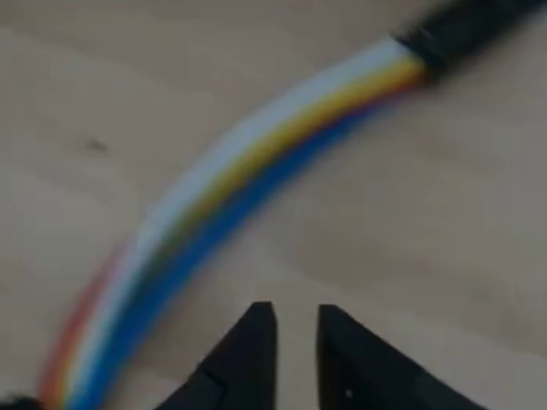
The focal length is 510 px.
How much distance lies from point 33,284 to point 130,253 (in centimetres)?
3.8

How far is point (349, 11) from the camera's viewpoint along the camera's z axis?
0.160 meters

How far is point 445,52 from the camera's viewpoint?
0.146m

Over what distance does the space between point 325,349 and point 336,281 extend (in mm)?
63

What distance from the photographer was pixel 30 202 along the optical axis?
163 mm

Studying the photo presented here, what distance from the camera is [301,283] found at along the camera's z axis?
0.498ft

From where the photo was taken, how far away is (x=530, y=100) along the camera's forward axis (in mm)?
152

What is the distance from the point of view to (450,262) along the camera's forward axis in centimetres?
14.9

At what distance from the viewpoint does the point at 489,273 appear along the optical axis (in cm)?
14.8

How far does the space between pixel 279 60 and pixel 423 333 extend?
0.299 ft

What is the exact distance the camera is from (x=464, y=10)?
0.475 ft

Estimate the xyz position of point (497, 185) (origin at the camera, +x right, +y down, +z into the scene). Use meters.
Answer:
(0.063, -0.005, 0.150)

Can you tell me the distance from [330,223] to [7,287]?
4.16 inches

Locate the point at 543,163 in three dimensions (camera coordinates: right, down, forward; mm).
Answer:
(75, -11, 150)

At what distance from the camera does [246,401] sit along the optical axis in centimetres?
6.4

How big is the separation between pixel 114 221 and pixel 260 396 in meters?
0.108

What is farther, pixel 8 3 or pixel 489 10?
pixel 8 3

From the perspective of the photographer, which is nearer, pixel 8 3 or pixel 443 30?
pixel 443 30

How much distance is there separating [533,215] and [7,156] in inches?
6.40

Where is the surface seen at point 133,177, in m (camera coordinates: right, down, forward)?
(-0.044, -0.009, 0.160)
